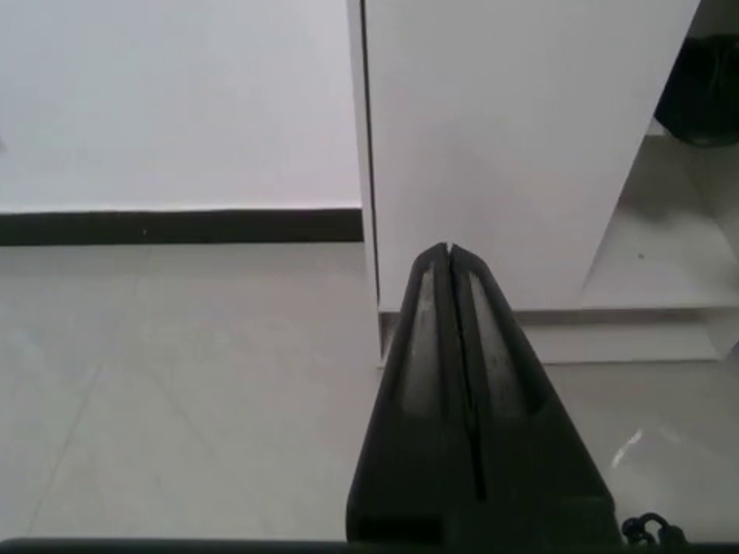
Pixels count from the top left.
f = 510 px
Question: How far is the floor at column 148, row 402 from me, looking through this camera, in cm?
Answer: 62.4

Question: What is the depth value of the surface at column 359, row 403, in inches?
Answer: 24.0

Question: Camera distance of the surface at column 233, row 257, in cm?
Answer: 75.2

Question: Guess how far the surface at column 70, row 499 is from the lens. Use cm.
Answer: 55.7

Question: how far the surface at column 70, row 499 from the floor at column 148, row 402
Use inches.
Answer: 4.9

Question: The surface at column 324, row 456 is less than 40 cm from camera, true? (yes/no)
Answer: no

